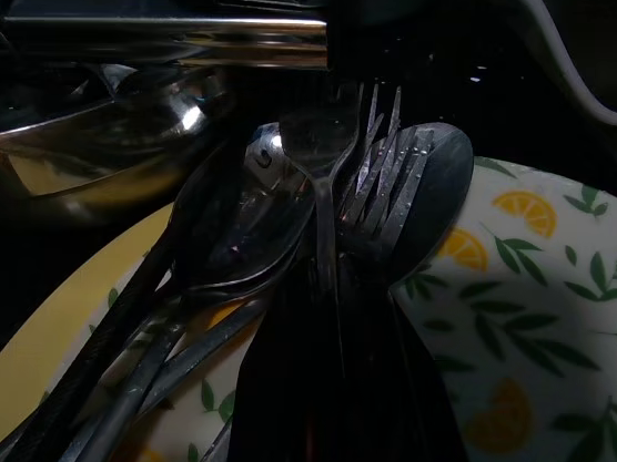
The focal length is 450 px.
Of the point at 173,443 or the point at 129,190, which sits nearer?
the point at 173,443

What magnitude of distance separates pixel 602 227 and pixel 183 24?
13.6 centimetres

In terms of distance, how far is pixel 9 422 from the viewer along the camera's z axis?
112mm

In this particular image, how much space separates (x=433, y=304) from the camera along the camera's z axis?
0.129 metres

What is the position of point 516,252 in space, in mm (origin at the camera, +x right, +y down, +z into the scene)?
(65, 7, 140)

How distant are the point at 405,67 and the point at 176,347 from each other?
7.76 inches

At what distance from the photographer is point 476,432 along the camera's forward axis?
11.0 centimetres

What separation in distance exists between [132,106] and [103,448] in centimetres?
9.3

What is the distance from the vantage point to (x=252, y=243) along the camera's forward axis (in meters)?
0.127

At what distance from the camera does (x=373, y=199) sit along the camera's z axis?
129mm

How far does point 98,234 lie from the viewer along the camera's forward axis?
17.3 cm

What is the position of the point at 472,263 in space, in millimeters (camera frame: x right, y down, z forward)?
(50, 10, 137)

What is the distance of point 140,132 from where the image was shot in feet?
0.450

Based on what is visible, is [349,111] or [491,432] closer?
[491,432]

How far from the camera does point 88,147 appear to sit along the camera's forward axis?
132 millimetres

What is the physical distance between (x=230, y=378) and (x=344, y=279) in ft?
0.137

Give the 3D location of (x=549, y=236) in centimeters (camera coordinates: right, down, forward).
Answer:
(7.6, 0.2, 14.1)

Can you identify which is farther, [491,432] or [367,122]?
[367,122]

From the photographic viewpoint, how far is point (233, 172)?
14.2 centimetres

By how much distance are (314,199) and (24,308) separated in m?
0.116

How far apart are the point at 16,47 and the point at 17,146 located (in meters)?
0.028
